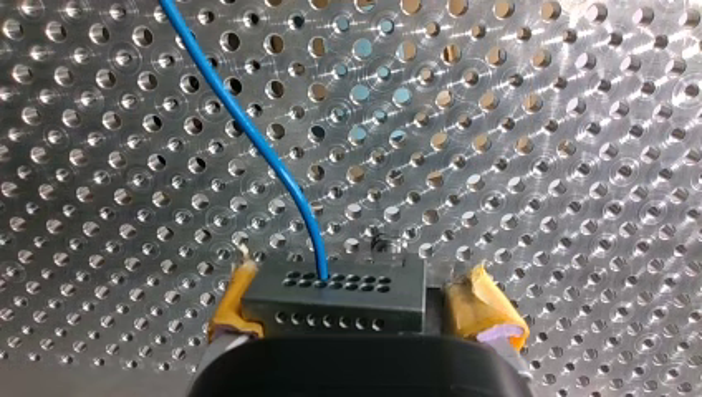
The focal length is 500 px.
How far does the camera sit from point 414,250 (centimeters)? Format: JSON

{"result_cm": 26.8}

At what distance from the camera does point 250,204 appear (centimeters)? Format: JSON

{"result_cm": 26.1}

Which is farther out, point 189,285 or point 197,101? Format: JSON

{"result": "point 189,285"}

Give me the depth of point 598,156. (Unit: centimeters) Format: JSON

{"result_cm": 24.2}

